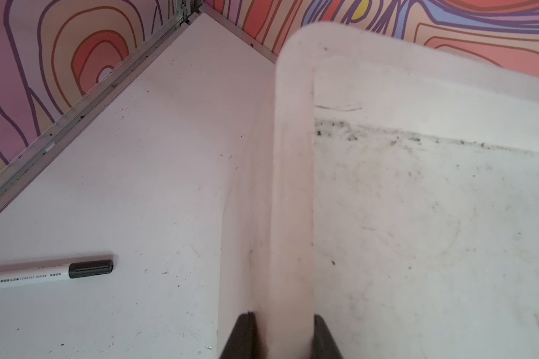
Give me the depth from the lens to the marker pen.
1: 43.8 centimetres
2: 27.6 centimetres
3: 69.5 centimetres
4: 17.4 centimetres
2: 27.6 centimetres
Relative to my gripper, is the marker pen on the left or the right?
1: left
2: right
1: left
